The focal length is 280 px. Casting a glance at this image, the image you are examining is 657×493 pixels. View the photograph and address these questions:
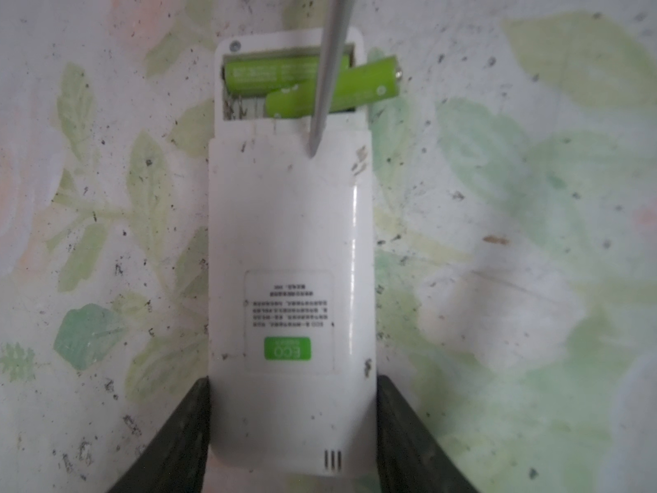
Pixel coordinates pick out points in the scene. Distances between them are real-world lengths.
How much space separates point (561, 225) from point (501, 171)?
22 millimetres

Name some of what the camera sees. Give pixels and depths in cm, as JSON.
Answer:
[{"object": "white remote control", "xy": [289, 238], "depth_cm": 8.7}]

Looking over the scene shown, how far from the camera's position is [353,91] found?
0.085 metres

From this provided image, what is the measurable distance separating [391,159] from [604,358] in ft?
0.269

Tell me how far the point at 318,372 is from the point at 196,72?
0.421 feet

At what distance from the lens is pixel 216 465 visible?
116mm

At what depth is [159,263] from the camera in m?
0.122

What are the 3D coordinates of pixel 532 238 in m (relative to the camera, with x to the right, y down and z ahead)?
(0.062, -0.003, 0.094)

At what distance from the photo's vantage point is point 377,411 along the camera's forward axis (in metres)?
0.093

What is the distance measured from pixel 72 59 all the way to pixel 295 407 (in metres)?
0.201

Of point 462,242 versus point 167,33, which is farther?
point 167,33

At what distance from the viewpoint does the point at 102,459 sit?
0.129 m

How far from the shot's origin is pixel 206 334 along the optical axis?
11.7 cm

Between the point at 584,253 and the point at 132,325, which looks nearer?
the point at 584,253

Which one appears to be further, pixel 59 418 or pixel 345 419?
pixel 59 418

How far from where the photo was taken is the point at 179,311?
0.392ft

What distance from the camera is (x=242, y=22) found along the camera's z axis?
11.3cm

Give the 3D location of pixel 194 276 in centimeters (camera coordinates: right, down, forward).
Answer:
(-6.1, 1.2, 11.8)
